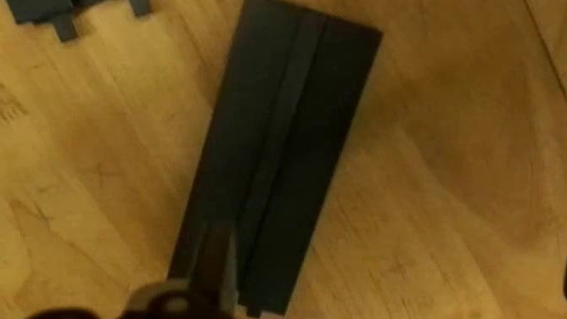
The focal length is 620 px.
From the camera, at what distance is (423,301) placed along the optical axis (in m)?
0.335

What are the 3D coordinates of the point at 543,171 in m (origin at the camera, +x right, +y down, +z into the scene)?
(0.131, 0.006, 0.314)

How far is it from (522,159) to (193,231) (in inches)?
6.67

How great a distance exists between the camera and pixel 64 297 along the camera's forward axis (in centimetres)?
33.3

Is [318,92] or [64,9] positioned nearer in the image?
[64,9]

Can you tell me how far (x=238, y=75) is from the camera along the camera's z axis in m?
0.287

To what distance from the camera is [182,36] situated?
292 mm

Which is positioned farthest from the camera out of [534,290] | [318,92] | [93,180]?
[534,290]

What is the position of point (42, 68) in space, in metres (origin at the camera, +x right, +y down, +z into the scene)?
(-0.114, -0.043, 0.296)

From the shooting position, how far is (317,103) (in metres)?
0.290

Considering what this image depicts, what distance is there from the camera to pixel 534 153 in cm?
31.1

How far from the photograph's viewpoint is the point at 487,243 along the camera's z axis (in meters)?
0.326

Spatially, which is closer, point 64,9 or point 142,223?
point 64,9

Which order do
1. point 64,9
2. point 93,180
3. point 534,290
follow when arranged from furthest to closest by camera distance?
point 534,290 > point 93,180 > point 64,9

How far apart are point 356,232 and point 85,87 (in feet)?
0.503

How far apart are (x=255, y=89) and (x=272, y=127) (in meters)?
0.020

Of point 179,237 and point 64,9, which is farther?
point 179,237

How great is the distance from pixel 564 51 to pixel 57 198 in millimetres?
259

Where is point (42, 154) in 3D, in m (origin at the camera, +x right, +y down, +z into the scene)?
(-0.120, -0.002, 0.309)

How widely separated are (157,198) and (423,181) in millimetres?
135

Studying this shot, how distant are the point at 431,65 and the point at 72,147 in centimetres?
17.9

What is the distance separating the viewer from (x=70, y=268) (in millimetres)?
328

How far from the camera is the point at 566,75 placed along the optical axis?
0.980 ft
